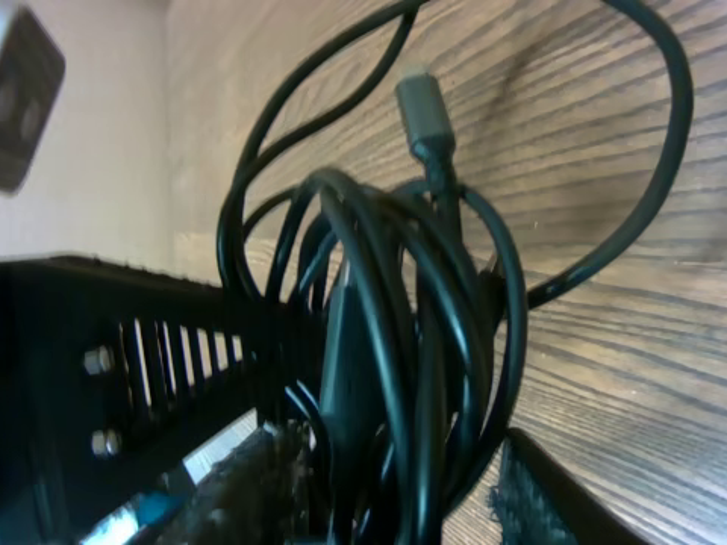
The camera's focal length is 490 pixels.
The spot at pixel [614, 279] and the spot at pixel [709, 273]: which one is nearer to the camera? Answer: The spot at pixel [709, 273], it seems.
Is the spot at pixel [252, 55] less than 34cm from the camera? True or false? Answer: false
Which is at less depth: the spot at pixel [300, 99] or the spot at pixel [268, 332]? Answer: The spot at pixel [268, 332], I think.
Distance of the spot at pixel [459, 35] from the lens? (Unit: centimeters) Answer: Its depth is about 24.0cm.
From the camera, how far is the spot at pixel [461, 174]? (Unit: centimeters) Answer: The spot at pixel [461, 174] sits about 24.4cm away.
